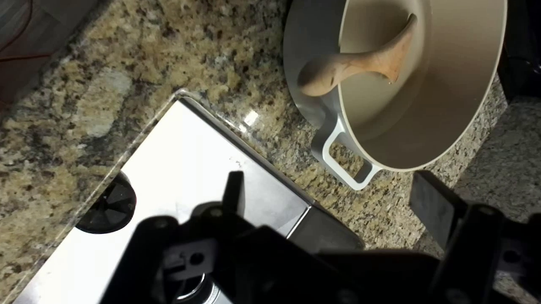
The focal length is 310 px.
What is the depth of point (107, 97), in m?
0.27
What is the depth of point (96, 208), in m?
0.42
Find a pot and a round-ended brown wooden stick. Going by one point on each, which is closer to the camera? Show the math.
Pot: pixel (399, 121), depth ≈ 41.9 cm
Round-ended brown wooden stick: pixel (329, 69), depth ≈ 17.5 cm
Comparison: 17.5 < 41.9
Closer to the camera: round-ended brown wooden stick
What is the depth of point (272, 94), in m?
0.35
